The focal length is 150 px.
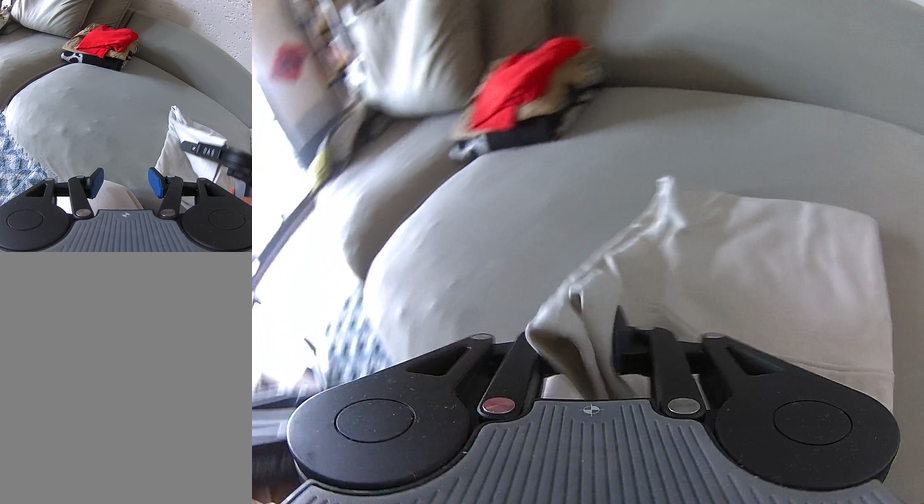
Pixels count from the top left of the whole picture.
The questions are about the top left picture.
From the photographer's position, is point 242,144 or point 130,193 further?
point 242,144

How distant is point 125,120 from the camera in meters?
0.324

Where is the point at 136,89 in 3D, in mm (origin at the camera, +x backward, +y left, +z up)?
(-432, -32, 114)

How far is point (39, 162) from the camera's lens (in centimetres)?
23.3

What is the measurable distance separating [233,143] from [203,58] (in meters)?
0.411

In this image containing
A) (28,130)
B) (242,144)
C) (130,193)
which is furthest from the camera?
(242,144)

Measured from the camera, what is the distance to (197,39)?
1.759 ft

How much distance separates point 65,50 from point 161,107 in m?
0.465

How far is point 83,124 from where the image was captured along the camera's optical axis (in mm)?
284

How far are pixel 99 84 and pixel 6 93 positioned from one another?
320 millimetres

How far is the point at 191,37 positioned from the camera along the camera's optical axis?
1.783 feet

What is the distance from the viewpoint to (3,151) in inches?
20.97

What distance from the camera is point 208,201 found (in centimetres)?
6.0

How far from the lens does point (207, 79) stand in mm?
578

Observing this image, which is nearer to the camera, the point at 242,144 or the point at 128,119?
the point at 128,119

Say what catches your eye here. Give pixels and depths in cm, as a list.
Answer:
- pale garment (174, 155): 28.4 cm
- grey sofa (89, 116): 30.2 cm

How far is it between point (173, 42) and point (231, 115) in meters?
0.442

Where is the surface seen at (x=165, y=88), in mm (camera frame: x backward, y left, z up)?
(-490, -142, 135)
